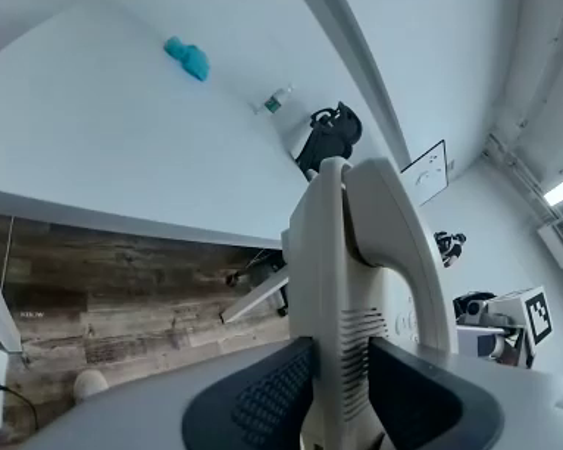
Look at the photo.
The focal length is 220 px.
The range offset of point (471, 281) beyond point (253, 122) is 1.8 metres.
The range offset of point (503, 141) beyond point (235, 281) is 1.0 metres.
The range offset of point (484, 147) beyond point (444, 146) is 1.1 metres.
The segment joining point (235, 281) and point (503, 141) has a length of 4.1 metres.
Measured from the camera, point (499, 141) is 2.3 metres away.
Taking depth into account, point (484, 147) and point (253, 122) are 4.1 metres apart.
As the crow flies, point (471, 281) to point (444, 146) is 2.6 metres.
